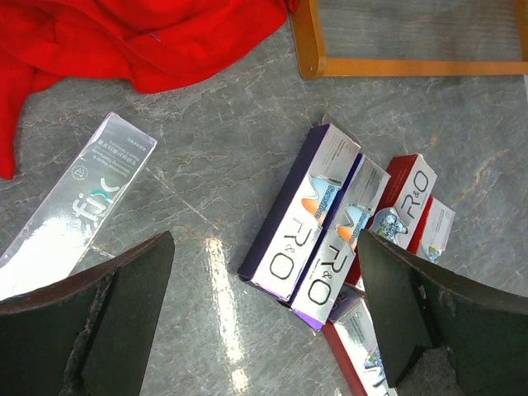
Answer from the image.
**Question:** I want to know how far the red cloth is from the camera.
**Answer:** 11.7 inches

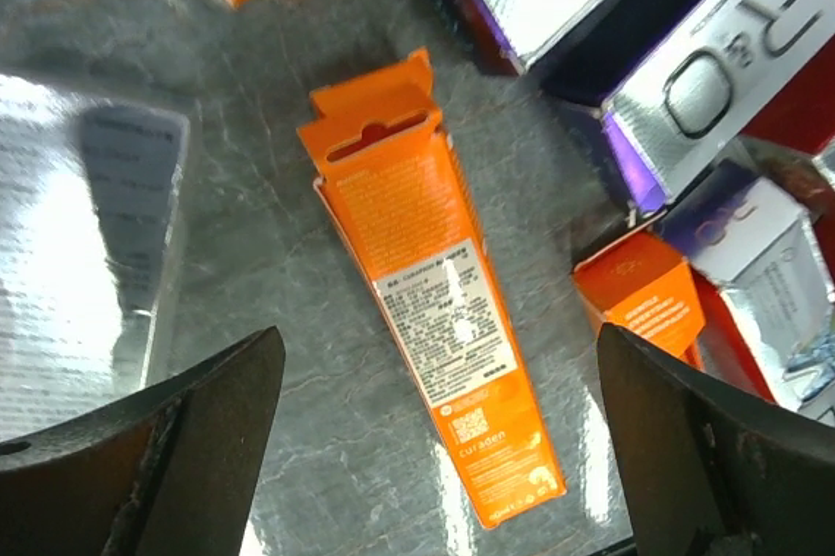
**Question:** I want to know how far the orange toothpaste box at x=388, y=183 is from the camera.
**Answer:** 6.5 inches

